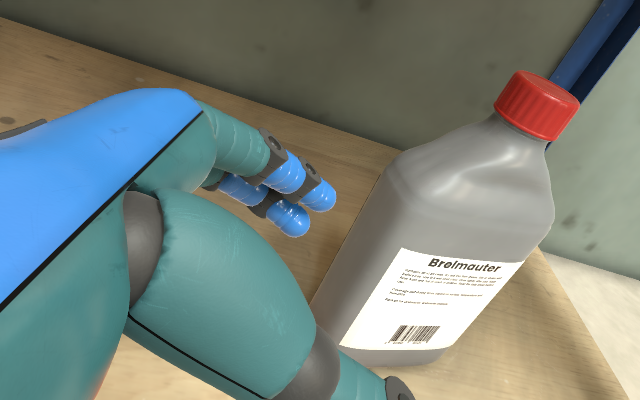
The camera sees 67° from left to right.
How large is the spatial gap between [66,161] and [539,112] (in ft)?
0.772

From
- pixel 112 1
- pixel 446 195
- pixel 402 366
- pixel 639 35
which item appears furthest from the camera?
pixel 639 35

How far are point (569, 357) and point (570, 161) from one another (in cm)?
35.9

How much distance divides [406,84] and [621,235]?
1.578 feet

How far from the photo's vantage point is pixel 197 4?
0.566 m

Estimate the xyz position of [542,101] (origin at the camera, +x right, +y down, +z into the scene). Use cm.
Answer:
(11.4, -5.1, 24.7)

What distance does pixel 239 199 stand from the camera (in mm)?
199

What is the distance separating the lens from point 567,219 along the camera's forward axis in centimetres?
78.5

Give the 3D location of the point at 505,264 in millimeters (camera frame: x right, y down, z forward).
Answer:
(119, 42, 310)

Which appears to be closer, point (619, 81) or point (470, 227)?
point (470, 227)

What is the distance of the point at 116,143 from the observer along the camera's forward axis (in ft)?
0.293

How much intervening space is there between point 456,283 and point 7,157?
11.03 inches

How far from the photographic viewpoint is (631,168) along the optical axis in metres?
0.729

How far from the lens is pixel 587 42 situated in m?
0.605

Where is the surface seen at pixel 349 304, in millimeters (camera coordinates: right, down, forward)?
(19, 68, 311)

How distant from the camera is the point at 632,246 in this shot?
0.827 m

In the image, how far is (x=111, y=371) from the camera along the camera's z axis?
0.934 ft

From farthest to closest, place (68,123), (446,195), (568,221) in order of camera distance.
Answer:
(568,221)
(446,195)
(68,123)

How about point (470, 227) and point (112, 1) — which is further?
point (112, 1)

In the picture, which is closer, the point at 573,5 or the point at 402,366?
the point at 402,366

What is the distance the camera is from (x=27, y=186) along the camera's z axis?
0.067m

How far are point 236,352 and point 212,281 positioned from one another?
15mm

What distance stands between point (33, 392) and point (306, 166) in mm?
144
